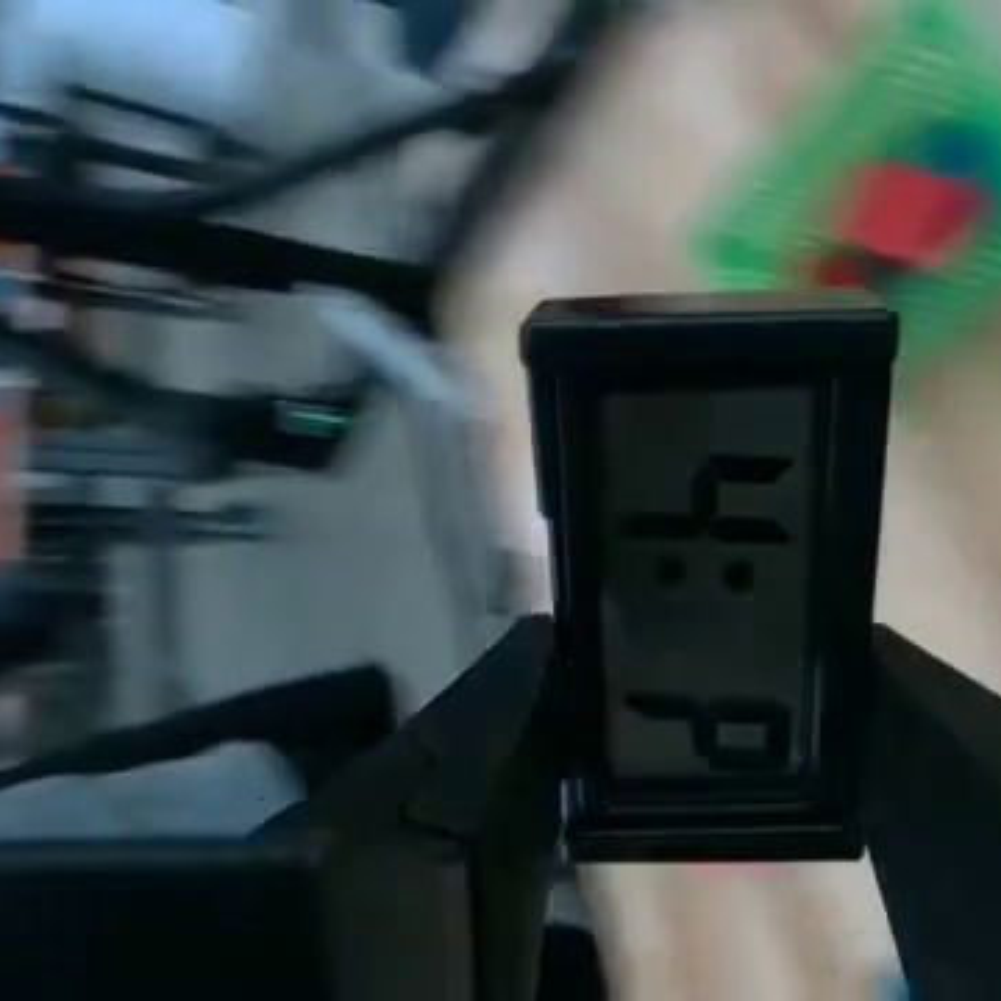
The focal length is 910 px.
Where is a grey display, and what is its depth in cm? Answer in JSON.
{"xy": [710, 571], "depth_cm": 9.1}
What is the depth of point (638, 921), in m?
0.52
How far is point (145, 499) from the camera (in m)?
3.74
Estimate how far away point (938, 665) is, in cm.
9.2
